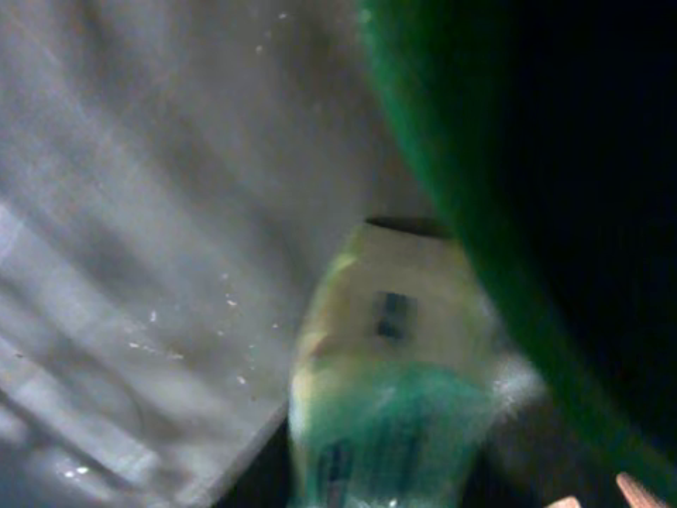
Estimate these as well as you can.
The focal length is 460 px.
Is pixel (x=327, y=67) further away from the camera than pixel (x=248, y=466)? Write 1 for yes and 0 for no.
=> 1
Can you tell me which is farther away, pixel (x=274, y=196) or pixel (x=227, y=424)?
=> Pixel (x=227, y=424), I'd say.
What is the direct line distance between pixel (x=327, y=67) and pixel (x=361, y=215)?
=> approx 1.2 inches
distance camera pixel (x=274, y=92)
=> Pixel (x=274, y=92) sits about 3.6 inches away.
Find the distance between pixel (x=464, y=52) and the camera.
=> Approximately 3.4 inches.
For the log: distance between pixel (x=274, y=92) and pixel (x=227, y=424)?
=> Close to 3.5 inches.
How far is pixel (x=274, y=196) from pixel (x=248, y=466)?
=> 2.1 inches or so.
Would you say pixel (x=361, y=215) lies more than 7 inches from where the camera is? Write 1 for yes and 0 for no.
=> 0
